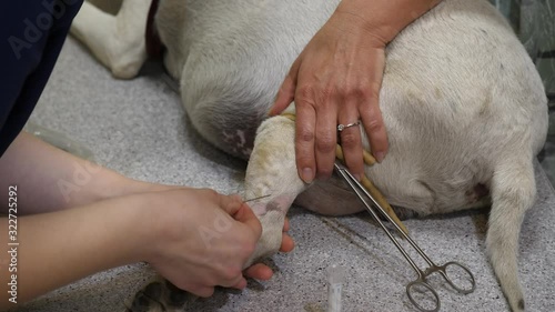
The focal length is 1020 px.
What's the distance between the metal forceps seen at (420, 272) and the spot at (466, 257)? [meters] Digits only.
0.072
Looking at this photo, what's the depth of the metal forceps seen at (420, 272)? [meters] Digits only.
0.868
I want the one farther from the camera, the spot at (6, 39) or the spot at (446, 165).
spot at (446, 165)
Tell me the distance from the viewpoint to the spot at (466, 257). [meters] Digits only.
0.921
